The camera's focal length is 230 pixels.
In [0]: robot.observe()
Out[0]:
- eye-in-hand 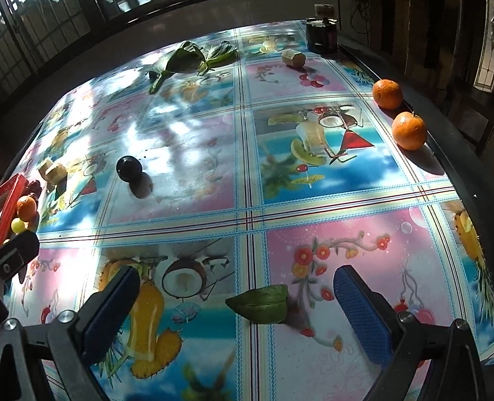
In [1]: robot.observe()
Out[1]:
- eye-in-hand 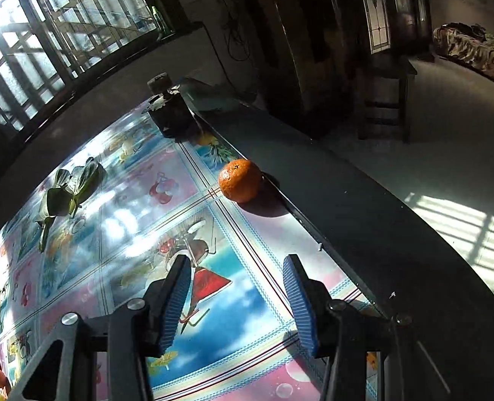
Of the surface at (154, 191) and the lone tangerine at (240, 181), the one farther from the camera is the surface at (154, 191).
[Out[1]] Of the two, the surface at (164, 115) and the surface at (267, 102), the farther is the surface at (267, 102).
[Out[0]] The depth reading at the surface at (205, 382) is 10.7 centimetres.
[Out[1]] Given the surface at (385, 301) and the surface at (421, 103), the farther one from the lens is the surface at (421, 103).
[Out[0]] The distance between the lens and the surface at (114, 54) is 102.0 centimetres.
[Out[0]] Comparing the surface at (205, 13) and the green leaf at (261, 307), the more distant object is the surface at (205, 13).
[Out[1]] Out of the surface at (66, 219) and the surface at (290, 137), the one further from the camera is the surface at (66, 219).
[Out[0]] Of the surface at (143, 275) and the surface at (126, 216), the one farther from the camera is the surface at (126, 216).
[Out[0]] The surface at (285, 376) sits 10.3 centimetres from the camera.
